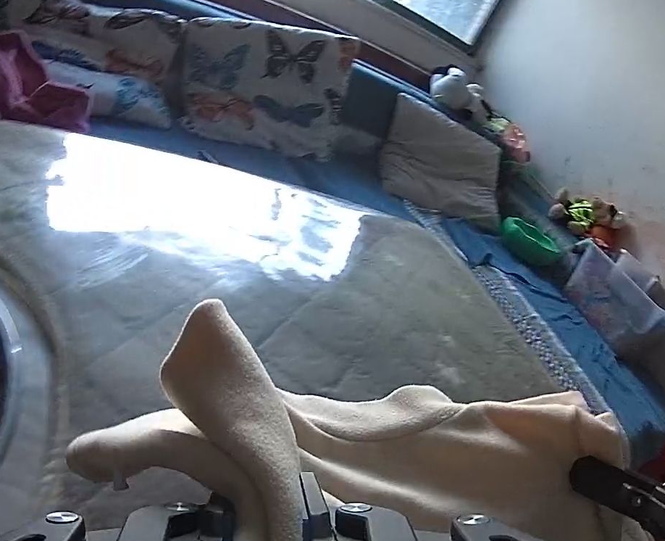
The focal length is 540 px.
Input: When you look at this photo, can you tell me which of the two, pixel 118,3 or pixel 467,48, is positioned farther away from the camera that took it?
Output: Pixel 467,48 is the farther one.
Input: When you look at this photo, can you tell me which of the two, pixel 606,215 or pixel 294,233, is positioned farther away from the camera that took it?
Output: Pixel 606,215 is the farther one.
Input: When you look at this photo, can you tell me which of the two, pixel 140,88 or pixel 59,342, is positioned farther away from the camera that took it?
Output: Pixel 140,88 is the farther one.
